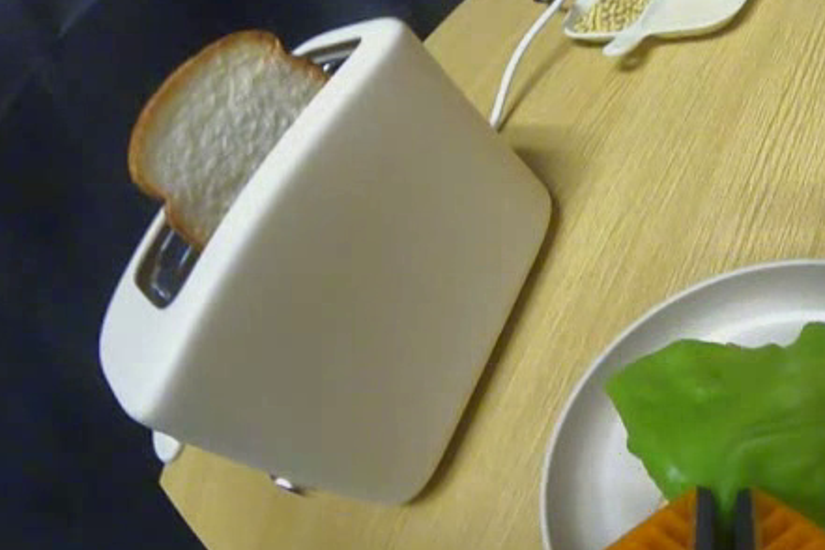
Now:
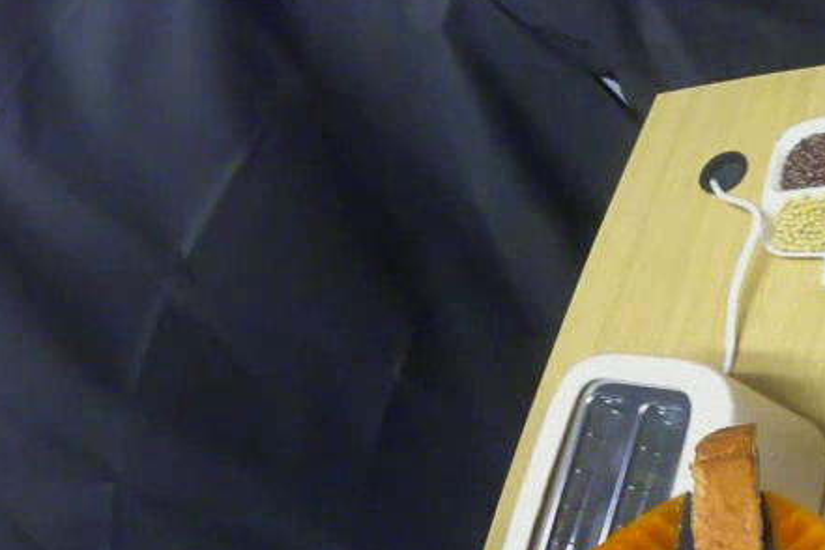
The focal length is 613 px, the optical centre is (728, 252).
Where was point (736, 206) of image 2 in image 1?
[552, 4]
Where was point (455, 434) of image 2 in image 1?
hidden
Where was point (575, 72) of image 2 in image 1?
out of view
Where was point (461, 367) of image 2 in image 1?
hidden
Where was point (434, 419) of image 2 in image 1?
hidden
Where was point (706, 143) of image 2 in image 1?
out of view
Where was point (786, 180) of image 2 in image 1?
out of view
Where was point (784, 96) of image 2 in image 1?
out of view
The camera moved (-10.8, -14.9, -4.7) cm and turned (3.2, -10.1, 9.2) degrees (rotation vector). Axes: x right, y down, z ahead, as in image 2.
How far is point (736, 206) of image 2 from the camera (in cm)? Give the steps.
In image 1: (552, 4)
Lens distortion: too large to triangulate
Depth by eye ~ 58.7 cm
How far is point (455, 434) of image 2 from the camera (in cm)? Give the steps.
In image 1: hidden, so can't triangulate
Depth by eye ~ 82.9 cm
